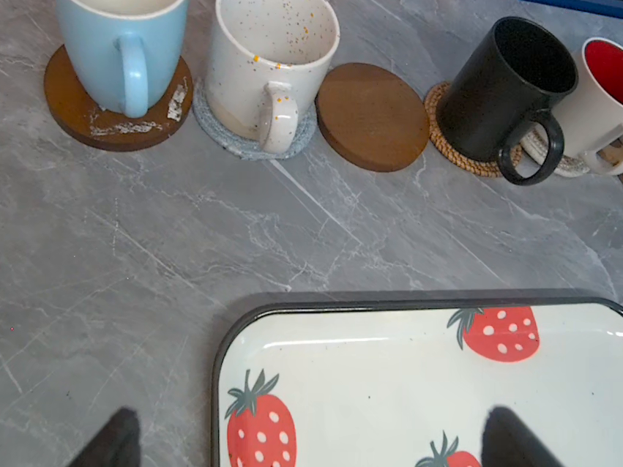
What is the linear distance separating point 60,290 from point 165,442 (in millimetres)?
109

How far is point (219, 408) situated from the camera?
30.2 centimetres

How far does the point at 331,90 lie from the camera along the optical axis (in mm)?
437

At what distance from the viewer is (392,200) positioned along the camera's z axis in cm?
42.0

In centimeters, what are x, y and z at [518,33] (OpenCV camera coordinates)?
(18.3, -16.7, 41.5)

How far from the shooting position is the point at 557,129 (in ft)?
1.269

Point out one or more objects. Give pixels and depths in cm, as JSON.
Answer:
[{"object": "tray", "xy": [618, 411], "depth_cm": 39.5}]

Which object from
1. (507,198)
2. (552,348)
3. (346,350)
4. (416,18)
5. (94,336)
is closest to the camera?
(94,336)

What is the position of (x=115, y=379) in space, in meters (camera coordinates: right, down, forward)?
(-0.117, 0.078, 0.310)

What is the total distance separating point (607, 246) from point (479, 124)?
0.564 ft

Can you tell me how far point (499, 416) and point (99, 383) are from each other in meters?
0.268

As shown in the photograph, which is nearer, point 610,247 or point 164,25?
point 164,25

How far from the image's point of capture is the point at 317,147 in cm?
42.1

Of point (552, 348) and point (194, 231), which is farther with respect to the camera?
point (552, 348)

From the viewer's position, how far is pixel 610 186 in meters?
0.506

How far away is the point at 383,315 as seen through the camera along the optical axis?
0.361 m

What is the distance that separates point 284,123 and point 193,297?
0.126 metres

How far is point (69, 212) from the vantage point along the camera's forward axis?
1.114 feet
